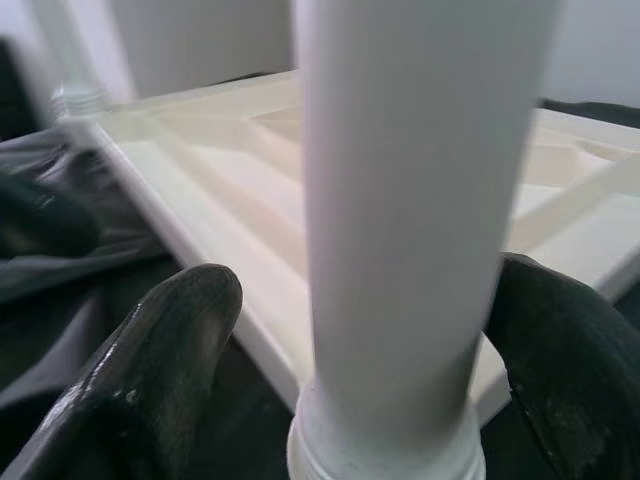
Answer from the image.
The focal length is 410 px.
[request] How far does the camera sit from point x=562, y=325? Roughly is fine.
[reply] The z-distance from the camera to point x=562, y=325 is 7 cm.
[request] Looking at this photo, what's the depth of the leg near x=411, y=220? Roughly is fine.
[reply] From the viewpoint of this photo, the leg near x=411, y=220 is 6 cm away.
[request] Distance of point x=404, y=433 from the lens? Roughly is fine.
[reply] Along the camera's viewing axis, point x=404, y=433 is 8 cm out.
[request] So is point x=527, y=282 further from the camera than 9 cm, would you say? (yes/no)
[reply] no
